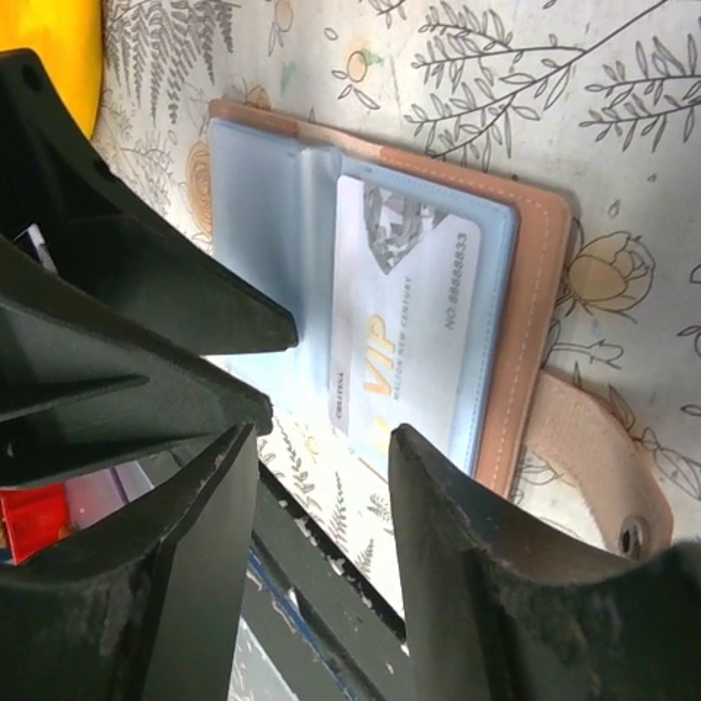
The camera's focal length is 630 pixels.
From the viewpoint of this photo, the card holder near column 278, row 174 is 0.20 m away.
